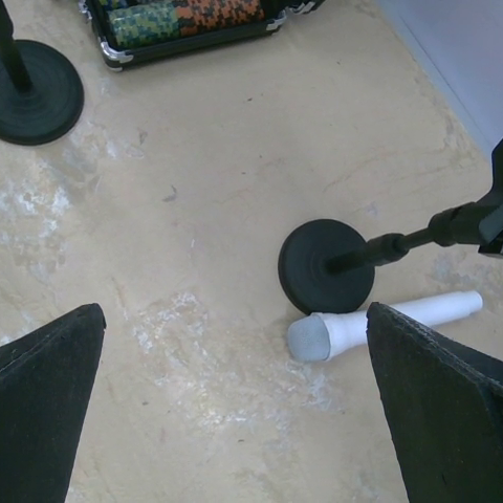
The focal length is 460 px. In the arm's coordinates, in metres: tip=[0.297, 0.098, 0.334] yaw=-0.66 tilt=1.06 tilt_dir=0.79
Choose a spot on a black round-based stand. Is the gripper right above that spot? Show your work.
Black round-based stand: pixel (320, 292)
Going straight down, the gripper lands at: (163, 357)
Offset right in the image ≈ 0.160 m
Offset up in the image ≈ 0.067 m
Image right, in the arm's axes = (cos(yaw), sin(yaw)) = (cos(-0.66), sin(-0.66)) = (0.790, -0.613)
Image up, in the arm's axes = (-sin(yaw), cos(yaw)) = (0.613, 0.790)
Move = offset right × image right + offset up × image up = 0.160 × (0.790, -0.613) + 0.067 × (0.613, 0.790) = (0.167, -0.045) m
Target = tip + move = (0.297, 0.098) + (0.167, -0.045) = (0.464, 0.053) m
Length of the move = √(0.167² + (-0.045)²) = 0.173 m
Lined up (within 0.02 m)? 0.173 ≥ 0.02, so no
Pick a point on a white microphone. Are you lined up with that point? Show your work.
White microphone: pixel (323, 334)
Going straight down, the gripper lands at: (163, 357)
Offset right in the image ≈ 0.150 m
Offset up in the image ≈ 0.022 m
Image right, in the arm's axes = (cos(yaw), sin(yaw)) = (cos(-0.66), sin(-0.66)) = (0.790, -0.613)
Image up, in the arm's axes = (-sin(yaw), cos(yaw)) = (0.613, 0.790)
Move = offset right × image right + offset up × image up = 0.150 × (0.790, -0.613) + 0.022 × (0.613, 0.790) = (0.132, -0.075) m
Target = tip + move = (0.297, 0.098) + (0.132, -0.075) = (0.429, 0.023) m
Length of the move = √(0.132² + (-0.075)²) = 0.152 m
Lined up (within 0.02 m)? 0.152 ≥ 0.02, so no
